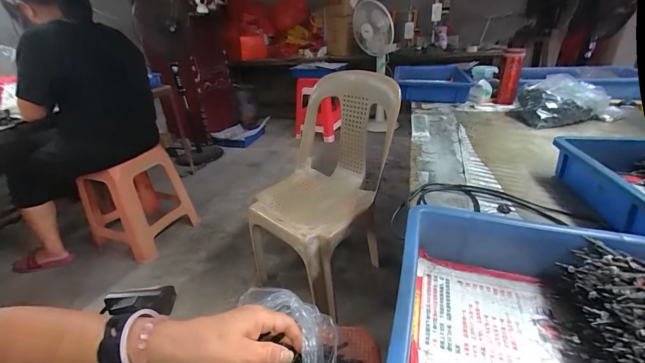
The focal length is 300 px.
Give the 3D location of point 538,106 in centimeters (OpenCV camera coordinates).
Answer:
(62.8, -21.8, 87.7)

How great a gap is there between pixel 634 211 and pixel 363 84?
0.78 metres

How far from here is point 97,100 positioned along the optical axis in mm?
1334

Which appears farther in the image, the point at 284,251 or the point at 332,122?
the point at 332,122

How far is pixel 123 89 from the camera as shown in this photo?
4.488ft

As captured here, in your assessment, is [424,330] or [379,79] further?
[379,79]

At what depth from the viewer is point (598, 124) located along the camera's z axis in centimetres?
88.7

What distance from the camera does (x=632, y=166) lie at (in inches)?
22.44

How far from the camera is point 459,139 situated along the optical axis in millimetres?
814

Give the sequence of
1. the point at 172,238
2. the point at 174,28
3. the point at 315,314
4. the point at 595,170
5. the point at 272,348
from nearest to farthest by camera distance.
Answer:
1. the point at 272,348
2. the point at 315,314
3. the point at 595,170
4. the point at 172,238
5. the point at 174,28

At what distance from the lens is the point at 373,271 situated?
4.157 ft

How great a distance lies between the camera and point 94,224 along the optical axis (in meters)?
1.42

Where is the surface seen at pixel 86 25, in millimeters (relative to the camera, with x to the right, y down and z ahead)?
(-931, -615, 1194)

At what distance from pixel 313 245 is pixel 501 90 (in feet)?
2.83

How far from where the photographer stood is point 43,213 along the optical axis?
134.3 centimetres

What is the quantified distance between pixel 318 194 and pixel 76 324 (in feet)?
2.83

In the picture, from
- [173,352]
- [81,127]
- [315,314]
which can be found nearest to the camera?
[173,352]

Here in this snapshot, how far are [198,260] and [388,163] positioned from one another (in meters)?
1.36

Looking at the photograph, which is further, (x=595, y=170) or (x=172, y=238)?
(x=172, y=238)

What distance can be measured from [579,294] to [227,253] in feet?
4.48

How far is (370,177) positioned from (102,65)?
1546 millimetres

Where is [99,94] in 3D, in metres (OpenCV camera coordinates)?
(-0.979, -0.384, 1.330)

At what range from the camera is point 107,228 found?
143.2cm
